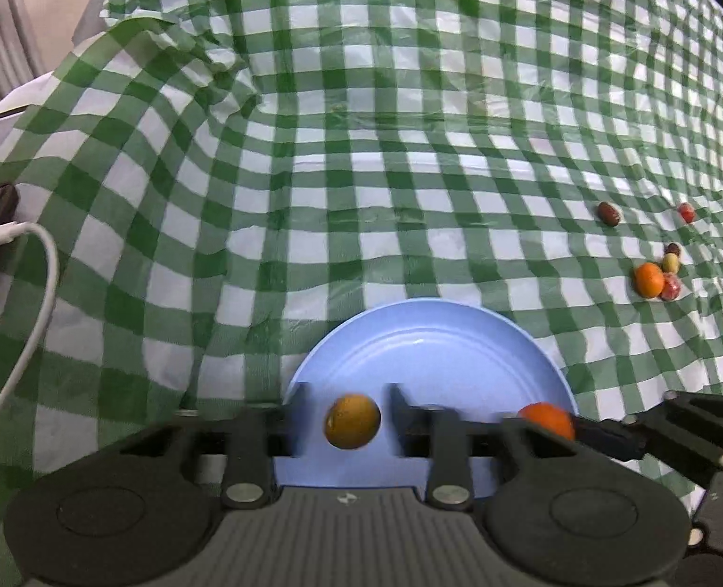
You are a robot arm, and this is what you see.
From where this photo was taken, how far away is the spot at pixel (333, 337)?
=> approx. 8.8 inches
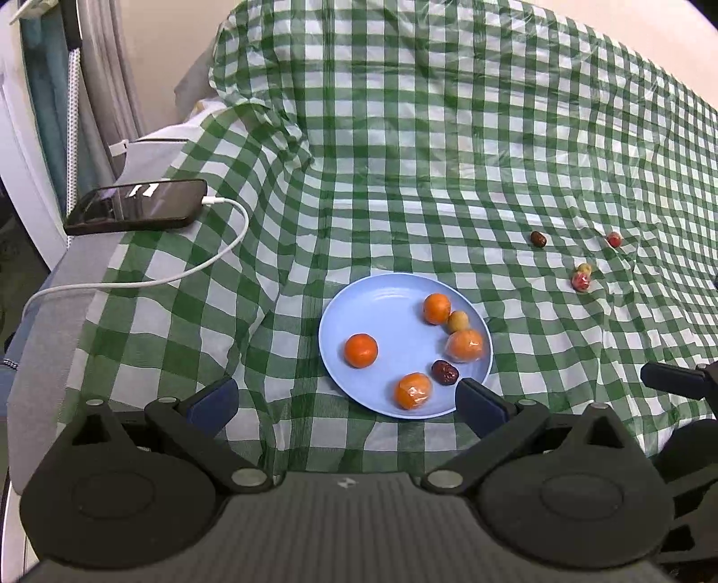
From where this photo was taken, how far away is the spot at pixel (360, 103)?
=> approx. 22.1 inches
